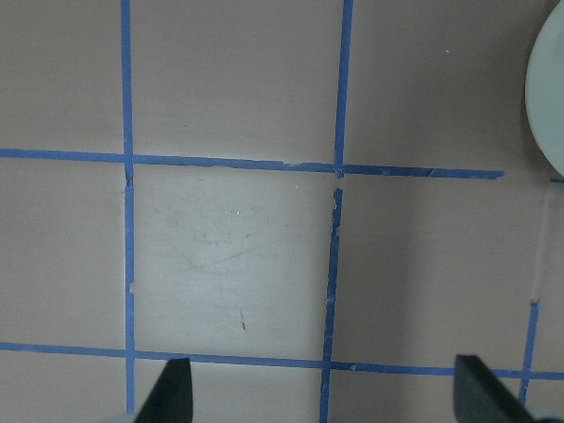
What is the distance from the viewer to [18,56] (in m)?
0.478

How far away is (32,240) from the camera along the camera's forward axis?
20.19 inches

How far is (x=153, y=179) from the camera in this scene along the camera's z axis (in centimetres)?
49.5

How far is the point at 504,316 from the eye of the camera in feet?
1.653

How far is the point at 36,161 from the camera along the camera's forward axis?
0.497 metres

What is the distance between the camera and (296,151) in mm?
483

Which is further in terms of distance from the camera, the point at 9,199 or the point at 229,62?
the point at 9,199

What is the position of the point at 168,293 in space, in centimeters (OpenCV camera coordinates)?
(-13.6, 9.8, 51.7)

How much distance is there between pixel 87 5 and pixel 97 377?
0.438 metres

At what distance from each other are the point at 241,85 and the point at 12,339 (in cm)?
41.9

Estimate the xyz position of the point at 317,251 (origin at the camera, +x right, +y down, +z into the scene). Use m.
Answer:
(0.041, 0.047, 0.500)

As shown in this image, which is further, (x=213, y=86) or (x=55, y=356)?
(x=55, y=356)

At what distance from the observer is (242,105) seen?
1.565 ft

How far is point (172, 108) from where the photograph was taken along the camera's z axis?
481 millimetres

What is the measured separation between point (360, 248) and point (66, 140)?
0.359 m

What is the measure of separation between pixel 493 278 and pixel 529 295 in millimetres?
47

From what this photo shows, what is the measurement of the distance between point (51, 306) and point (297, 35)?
43.1cm

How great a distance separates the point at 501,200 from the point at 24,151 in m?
0.546

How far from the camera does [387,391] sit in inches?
20.71

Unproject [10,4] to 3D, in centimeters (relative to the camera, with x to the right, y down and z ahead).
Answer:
(-29.6, -22.6, 46.9)
